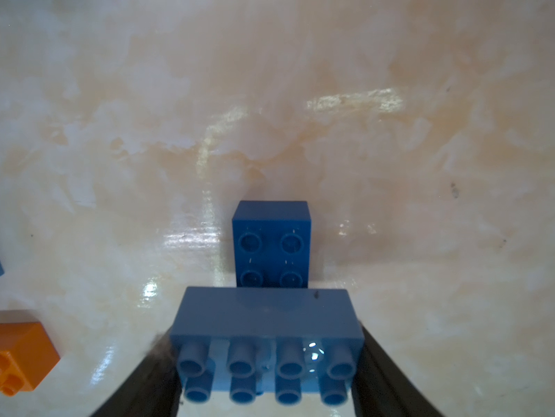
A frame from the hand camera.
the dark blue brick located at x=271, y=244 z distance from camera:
3.7 in
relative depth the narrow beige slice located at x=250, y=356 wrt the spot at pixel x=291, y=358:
Not in this picture
